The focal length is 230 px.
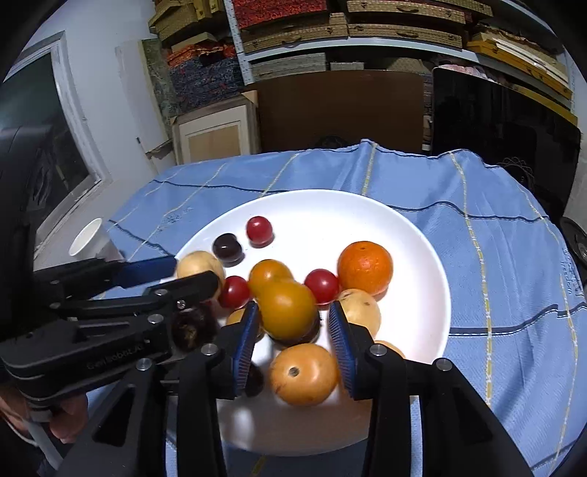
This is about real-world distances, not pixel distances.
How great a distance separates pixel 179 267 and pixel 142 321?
90 mm

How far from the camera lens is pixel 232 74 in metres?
0.974

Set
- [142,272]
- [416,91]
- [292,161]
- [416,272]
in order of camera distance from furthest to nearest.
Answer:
1. [416,91]
2. [292,161]
3. [416,272]
4. [142,272]

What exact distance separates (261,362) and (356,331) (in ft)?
0.334

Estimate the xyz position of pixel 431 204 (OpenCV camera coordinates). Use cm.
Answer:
(17.4, -5.9, 24.6)

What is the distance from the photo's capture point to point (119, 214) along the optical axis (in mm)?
406

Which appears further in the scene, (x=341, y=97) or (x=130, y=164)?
(x=130, y=164)

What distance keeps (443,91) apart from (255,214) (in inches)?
38.18

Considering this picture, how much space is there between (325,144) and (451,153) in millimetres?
839

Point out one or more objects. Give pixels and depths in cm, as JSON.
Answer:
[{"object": "yellow-orange fruit", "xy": [287, 310], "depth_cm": 12.6}, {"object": "orange", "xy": [364, 268], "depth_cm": 16.0}, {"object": "plate", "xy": [331, 212], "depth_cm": 24.6}]

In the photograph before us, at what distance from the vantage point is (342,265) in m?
0.171

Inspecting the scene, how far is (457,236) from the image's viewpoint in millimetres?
212

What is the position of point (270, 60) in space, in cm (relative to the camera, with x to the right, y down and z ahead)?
(-12.4, -97.8, 85.4)

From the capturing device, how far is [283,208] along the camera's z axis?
0.854 ft

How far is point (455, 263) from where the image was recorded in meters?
0.191

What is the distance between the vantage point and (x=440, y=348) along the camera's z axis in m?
0.113

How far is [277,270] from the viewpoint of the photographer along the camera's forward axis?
177 millimetres

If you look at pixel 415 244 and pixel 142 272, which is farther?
pixel 415 244
